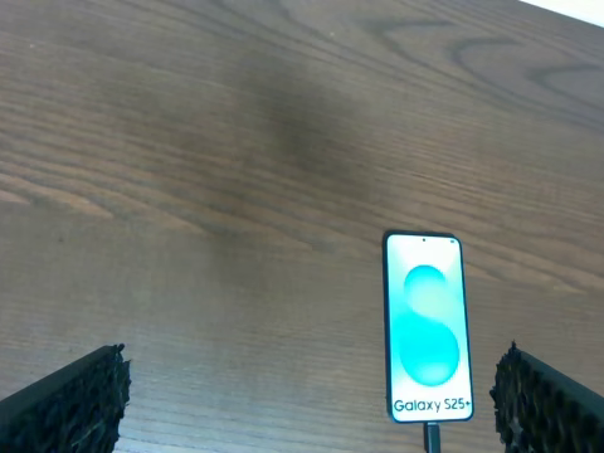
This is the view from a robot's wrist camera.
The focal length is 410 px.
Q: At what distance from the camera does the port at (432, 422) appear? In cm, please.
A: About 33.2 cm.
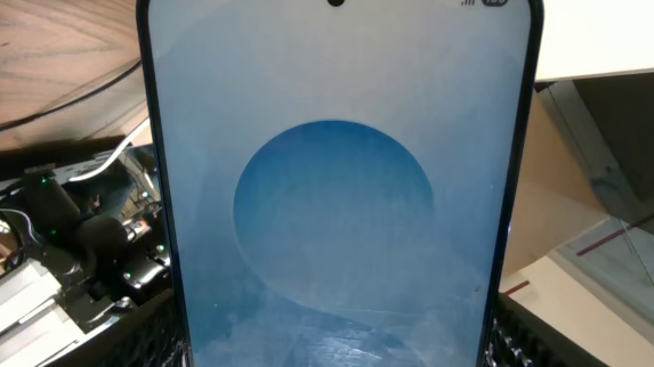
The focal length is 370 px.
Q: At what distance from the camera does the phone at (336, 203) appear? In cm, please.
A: About 7.9 cm.
